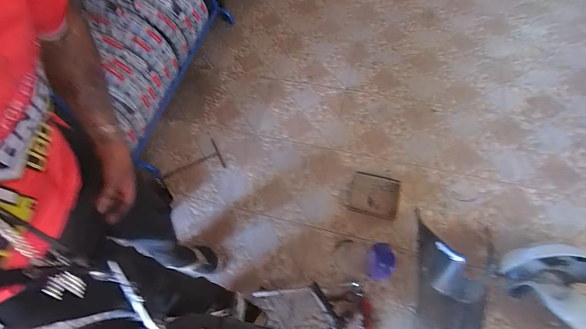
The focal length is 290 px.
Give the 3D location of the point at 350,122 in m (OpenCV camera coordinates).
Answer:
(0.300, -0.218, 1.498)

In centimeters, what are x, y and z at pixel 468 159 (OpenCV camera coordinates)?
(81.7, -2.2, 132.6)

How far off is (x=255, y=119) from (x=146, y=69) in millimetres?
550

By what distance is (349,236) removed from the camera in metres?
1.215

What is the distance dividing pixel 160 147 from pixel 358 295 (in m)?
1.149

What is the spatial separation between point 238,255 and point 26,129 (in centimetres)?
103.4

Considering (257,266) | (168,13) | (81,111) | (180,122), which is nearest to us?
(81,111)

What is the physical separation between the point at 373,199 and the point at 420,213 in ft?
0.666

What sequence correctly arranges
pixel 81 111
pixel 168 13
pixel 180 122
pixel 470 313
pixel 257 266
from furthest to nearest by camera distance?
pixel 180 122 > pixel 168 13 > pixel 257 266 > pixel 470 313 > pixel 81 111

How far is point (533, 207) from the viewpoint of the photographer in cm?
121.9

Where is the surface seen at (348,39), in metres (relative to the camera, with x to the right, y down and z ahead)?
(0.332, -0.751, 1.720)

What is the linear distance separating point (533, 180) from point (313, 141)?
3.283ft

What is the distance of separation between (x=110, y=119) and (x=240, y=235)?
85.1cm

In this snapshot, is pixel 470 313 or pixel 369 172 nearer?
pixel 470 313

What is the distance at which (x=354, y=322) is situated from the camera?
1.042 meters

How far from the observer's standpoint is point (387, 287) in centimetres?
110.9

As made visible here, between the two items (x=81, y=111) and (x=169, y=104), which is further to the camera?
(x=169, y=104)

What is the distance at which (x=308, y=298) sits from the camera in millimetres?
1100

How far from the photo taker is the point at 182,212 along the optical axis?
130.7 cm

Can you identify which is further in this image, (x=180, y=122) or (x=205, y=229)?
(x=180, y=122)

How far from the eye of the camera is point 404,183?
4.235ft

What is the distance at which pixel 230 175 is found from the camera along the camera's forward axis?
138.0 cm

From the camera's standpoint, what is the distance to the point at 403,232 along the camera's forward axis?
1.194 meters
